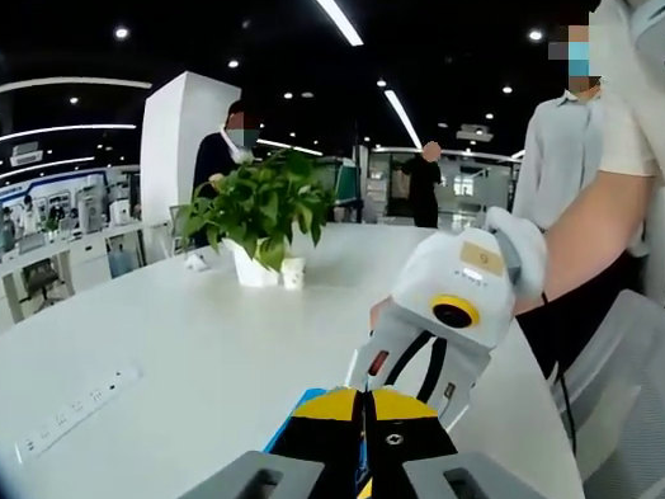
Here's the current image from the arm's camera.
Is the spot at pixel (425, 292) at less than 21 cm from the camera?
yes

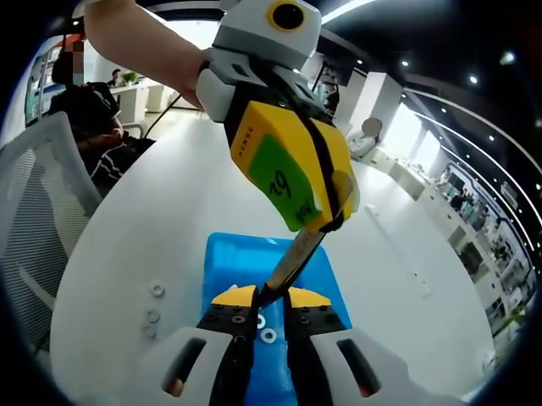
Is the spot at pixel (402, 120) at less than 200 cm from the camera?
no

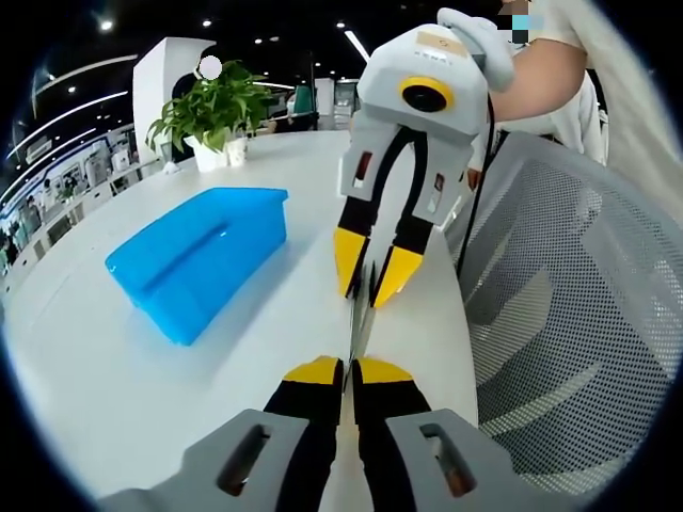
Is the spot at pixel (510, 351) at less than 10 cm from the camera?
no

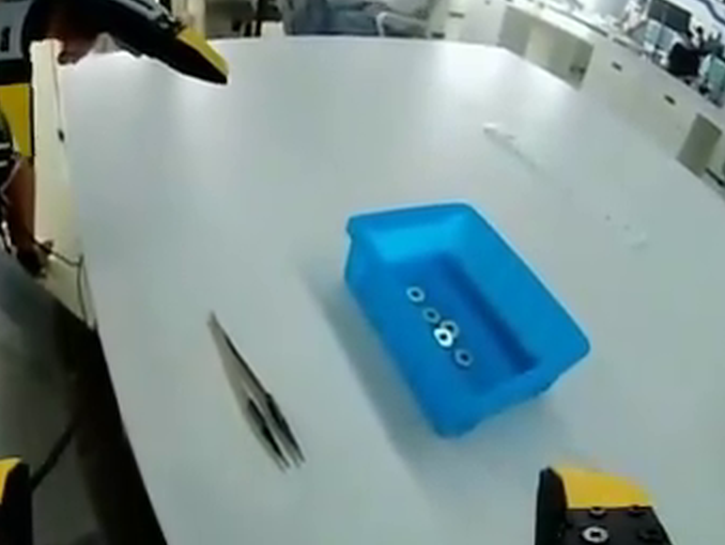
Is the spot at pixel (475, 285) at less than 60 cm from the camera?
yes

